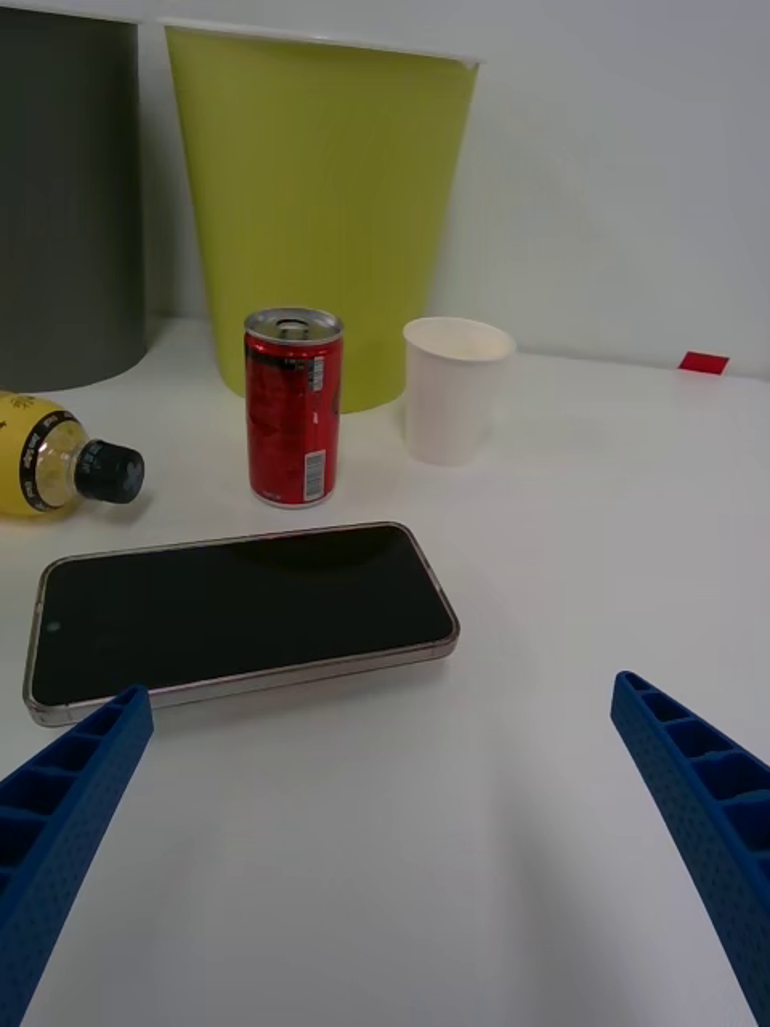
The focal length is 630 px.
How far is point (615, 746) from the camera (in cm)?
26.3
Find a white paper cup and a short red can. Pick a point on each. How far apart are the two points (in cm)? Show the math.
White paper cup: at (454, 389), depth ~ 38.7 cm
Short red can: at (292, 409), depth ~ 33.4 cm
Offset in the image plane ~ 9.4 cm
Depth offset = 38.7 - 33.4 = 5.3 cm
Total distance = sqrt(offset in the image plane**2 + depth offset**2) = sqrt(9.4**2 + 5.3**2) = 10.8 cm
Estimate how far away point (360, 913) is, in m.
0.203
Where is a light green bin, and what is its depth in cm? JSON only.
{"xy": [321, 211], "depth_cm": 38.0}
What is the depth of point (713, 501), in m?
0.427
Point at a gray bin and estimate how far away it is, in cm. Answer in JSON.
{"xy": [66, 194], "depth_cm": 39.3}
